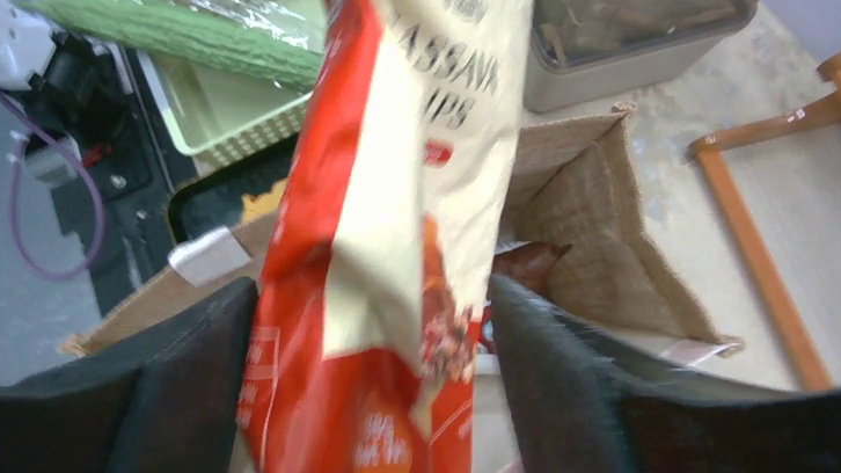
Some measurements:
How far do the fingertips need to slide left or right to match up with the packet at [355, 402]?
left by 0.4 centimeters
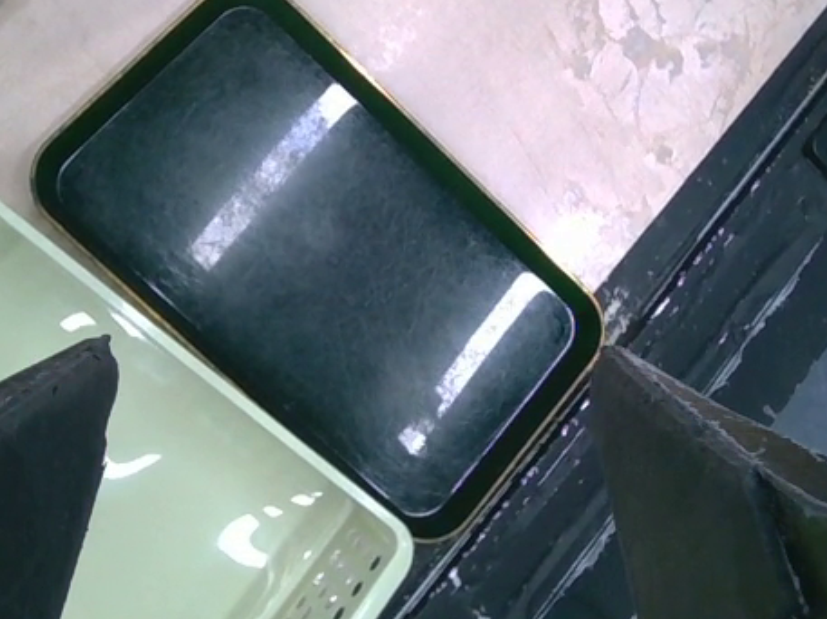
How far do the fingertips need to slide left or right to match up with the black tray at [247, 183]?
left by 7.8 centimeters
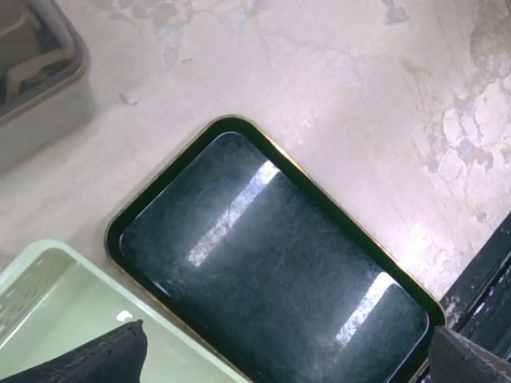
How far do the fingertips need to slide left or right to match up with the black tray at [233, 238]?
left by 6.8 centimeters
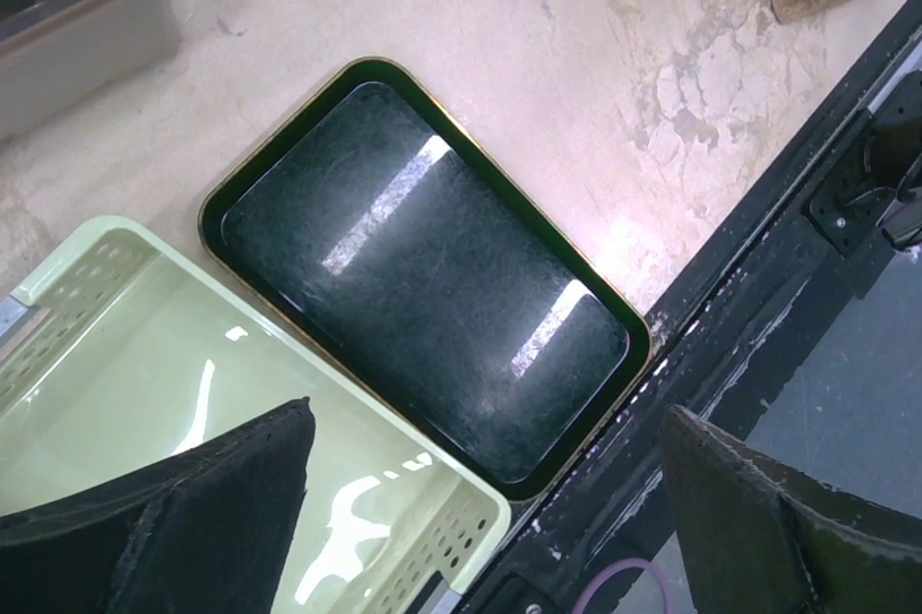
How far do the fingertips need to slide left or right to match up with the black tray at [370, 223]?
left by 9.7 centimeters
